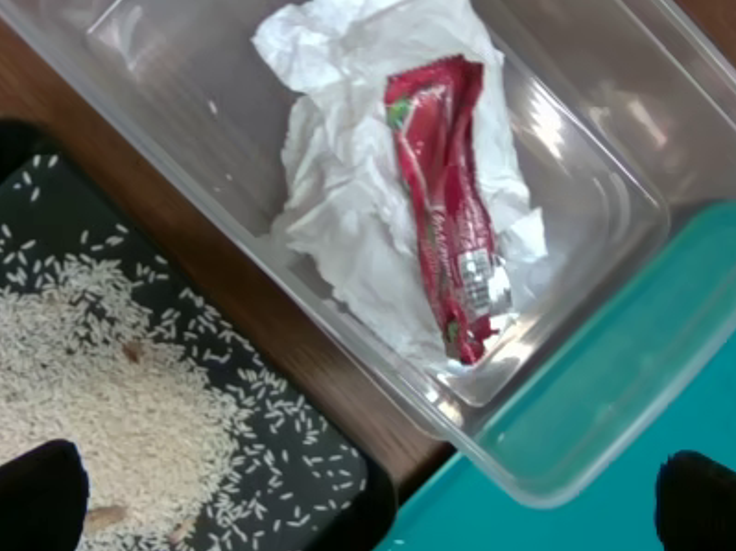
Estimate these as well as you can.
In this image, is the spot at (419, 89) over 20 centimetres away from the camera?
yes
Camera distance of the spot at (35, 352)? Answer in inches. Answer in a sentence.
The camera is separated from the spot at (35, 352) by 12.1 inches.
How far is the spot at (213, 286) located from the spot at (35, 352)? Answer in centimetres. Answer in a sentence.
Taking depth into account, the spot at (213, 286) and the spot at (35, 352) are 9.5 centimetres apart.
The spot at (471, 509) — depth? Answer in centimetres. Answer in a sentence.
The distance between the lens and the spot at (471, 509) is 33.3 centimetres.
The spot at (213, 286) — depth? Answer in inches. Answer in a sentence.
The spot at (213, 286) is at a depth of 12.6 inches.
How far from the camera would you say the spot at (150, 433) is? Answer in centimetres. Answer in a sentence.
The distance from the camera to the spot at (150, 433) is 31.3 centimetres.
